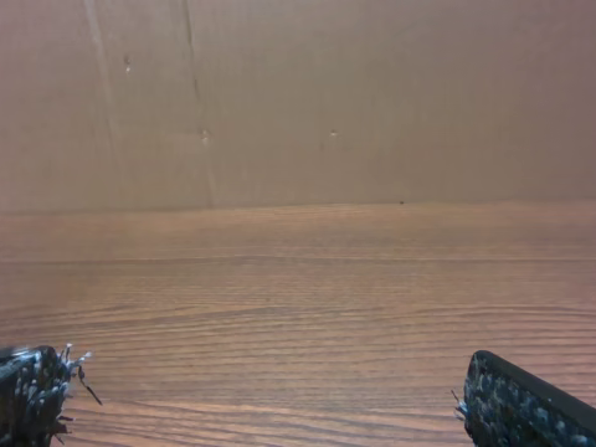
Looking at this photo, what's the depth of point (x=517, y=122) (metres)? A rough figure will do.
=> I'd say 0.57 m.
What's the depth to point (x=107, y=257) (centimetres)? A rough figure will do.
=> That's 51 cm.
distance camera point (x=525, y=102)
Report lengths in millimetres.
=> Its depth is about 562 mm.
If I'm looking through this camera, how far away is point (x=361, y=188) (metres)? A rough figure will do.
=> 0.62 m or so.
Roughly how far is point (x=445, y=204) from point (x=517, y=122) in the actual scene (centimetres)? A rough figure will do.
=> Around 14 cm, point to point.
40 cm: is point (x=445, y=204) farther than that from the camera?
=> Yes
